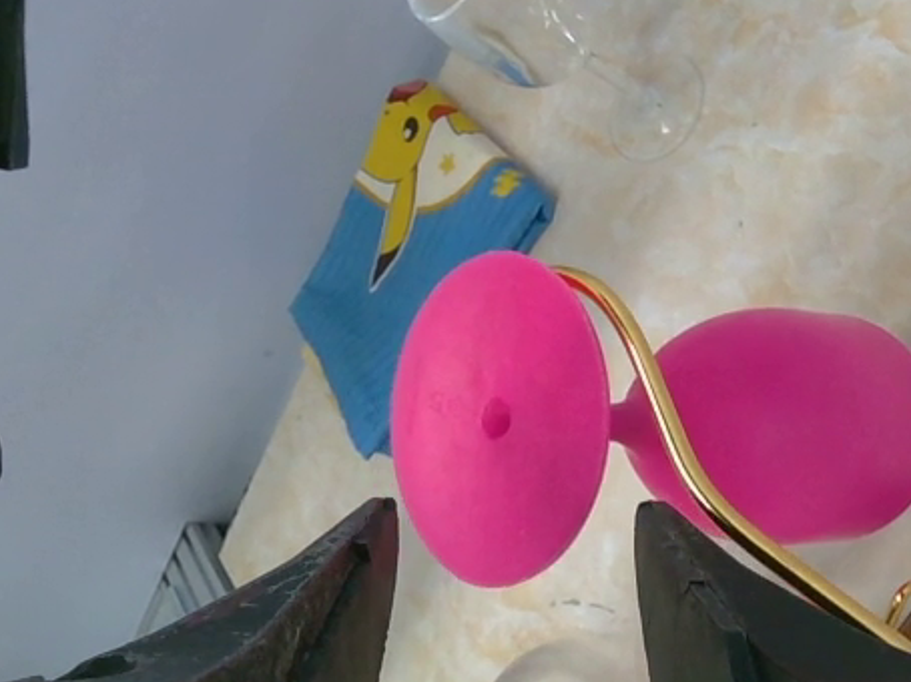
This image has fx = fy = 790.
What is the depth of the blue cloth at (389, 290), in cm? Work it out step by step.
Physical size ≈ 22.7 cm
Edges: (328, 378), (490, 147)
Size in pixels = √((490 − 328)² + (378 − 147)²) = 282 px
Distance from the camera = focal length × physical size / size in pixels = 790 × 22.7 / 282 = 63.6 cm
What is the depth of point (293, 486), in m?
0.71
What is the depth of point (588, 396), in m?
0.15
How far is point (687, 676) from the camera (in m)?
0.10
